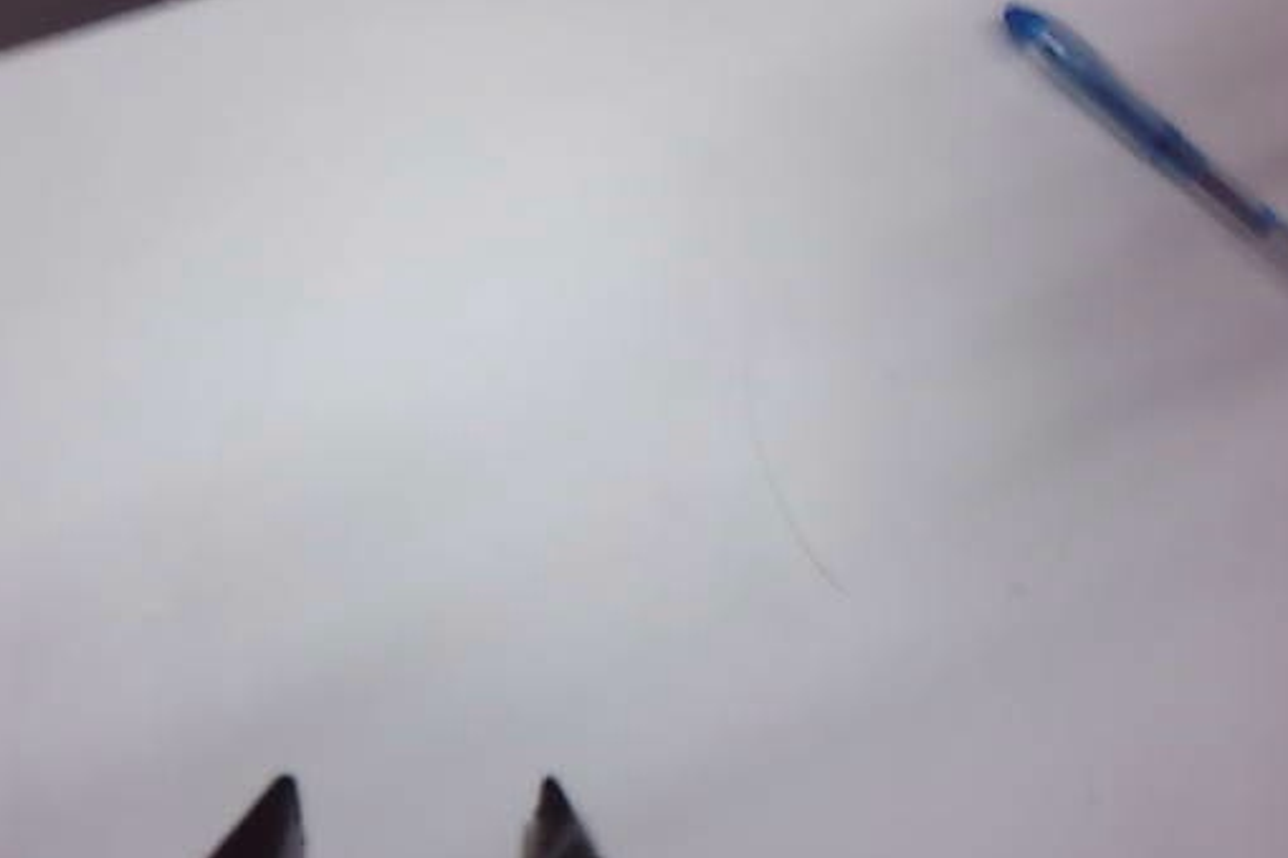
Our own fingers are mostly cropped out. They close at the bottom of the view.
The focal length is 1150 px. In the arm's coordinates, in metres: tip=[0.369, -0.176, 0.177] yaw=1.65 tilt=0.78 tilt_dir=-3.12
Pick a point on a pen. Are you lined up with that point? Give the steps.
Pen: at (1038, 31)
Going straight down, the gripper lands at: (440, 723)
Error right in the picture ≈ 0.179 m
Error up in the picture ≈ 0.211 m
Picture right, in the arm's axes = (cos(yaw), sin(yaw)) = (cos(1.65), sin(1.65)) = (-0.079, 0.997)
Picture up, in the arm's axes = (-sin(yaw), cos(yaw)) = (-0.997, -0.079)
Move = error right · picture right + error up · picture up = 0.179 · (-0.079, 0.997) + 0.211 · (-0.997, -0.079) = (-0.225, 0.162) m
Target = tip + move = (0.369, -0.176) + (-0.225, 0.162) = (0.144, -0.014) m
Length of the move = √((-0.225)² + 0.162²) = 0.277 m
Lined up (within 0.02 m)? 0.277 ≥ 0.02, so no
